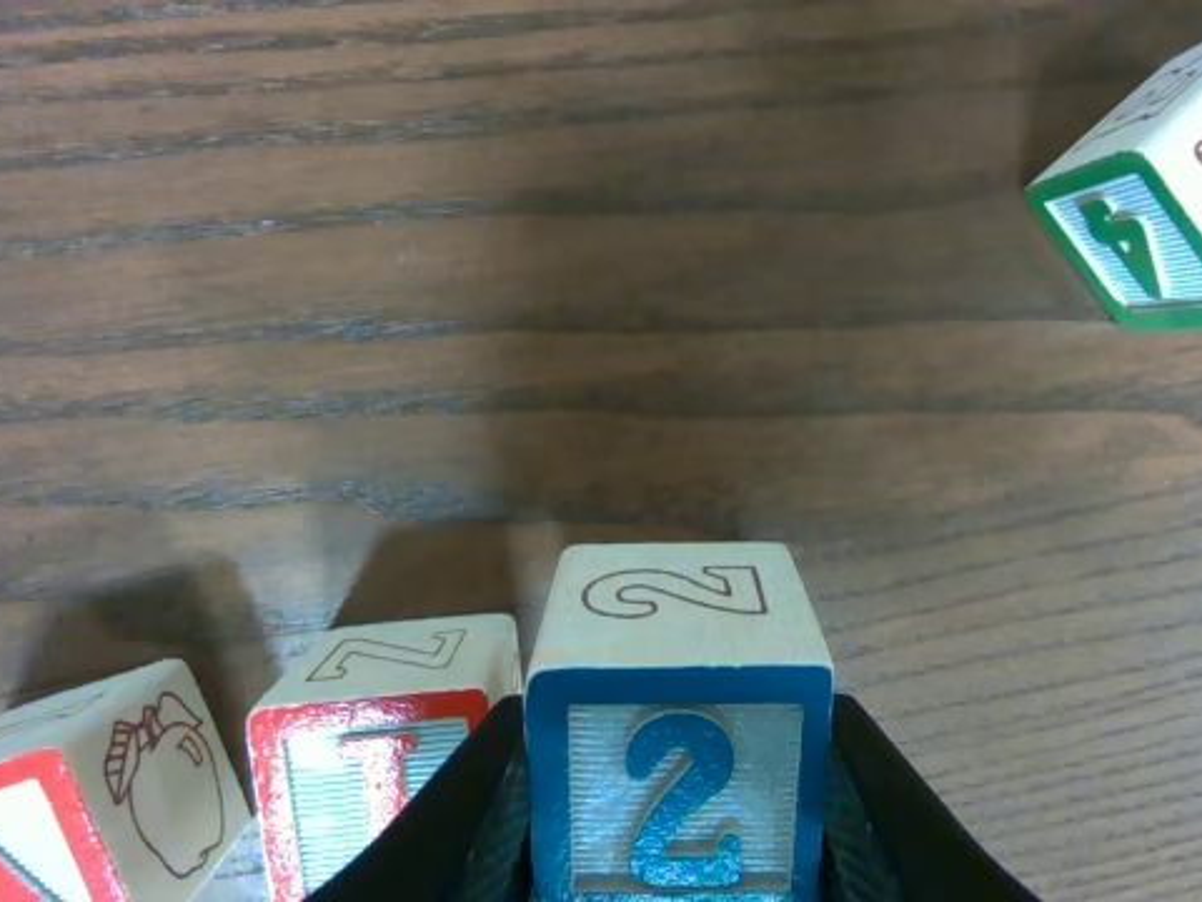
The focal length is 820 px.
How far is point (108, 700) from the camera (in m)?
0.111
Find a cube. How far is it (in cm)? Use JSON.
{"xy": [376, 702], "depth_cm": 10.0}
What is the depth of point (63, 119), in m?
0.117
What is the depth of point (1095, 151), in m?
0.114
